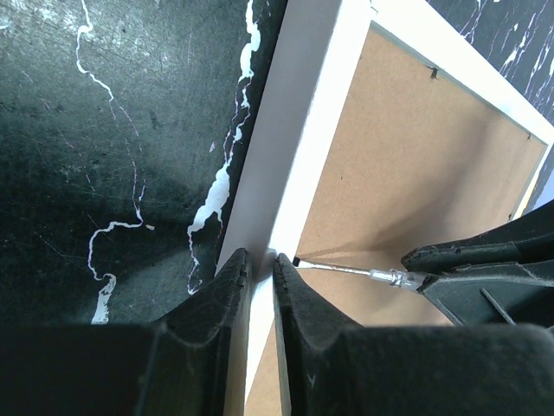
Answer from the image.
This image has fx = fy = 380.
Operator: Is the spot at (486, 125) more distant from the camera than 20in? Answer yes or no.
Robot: no
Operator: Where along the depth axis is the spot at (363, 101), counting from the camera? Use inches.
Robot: 6.7in
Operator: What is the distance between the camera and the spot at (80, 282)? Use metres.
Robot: 0.121m
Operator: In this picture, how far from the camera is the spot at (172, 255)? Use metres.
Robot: 0.144m
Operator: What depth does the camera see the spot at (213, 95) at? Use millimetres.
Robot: 129mm
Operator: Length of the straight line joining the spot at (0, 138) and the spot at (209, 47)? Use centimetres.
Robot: 6.6cm
